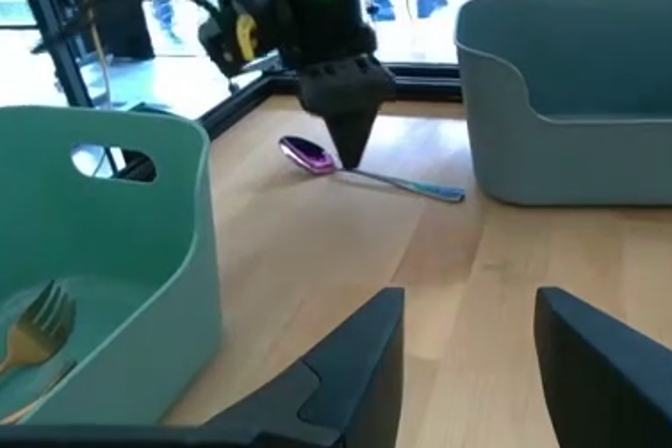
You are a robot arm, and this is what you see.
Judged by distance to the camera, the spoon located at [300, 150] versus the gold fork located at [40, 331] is farther.
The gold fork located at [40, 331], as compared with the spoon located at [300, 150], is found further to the left in the image.
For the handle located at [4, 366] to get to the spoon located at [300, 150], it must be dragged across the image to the right.
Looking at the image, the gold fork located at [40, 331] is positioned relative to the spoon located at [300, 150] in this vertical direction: down.
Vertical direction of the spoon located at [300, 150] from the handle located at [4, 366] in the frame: up
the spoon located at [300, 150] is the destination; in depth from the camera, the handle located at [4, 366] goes farther
